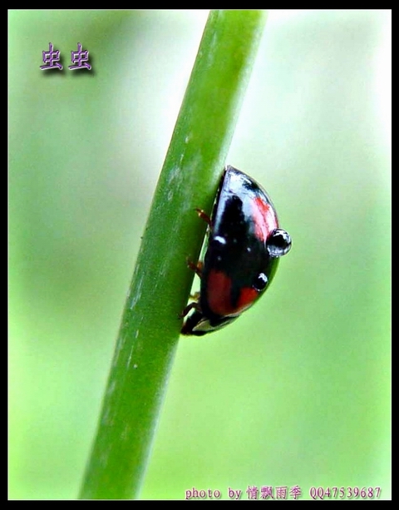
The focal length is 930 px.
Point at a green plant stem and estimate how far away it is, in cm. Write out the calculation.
Position in the image: (170, 256)
Edges: (104, 496), (233, 10)
Span in pixels = √((233 - 104)² + (496 - 10)²) = 503 px
Real span ≈ 1.8 cm
Distance = focal length · real span / span in pixels = 930 · 1.8 / 503 = 3.3 cm
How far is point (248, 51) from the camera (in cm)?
3.2
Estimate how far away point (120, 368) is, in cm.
3.3
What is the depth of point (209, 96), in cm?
3.2
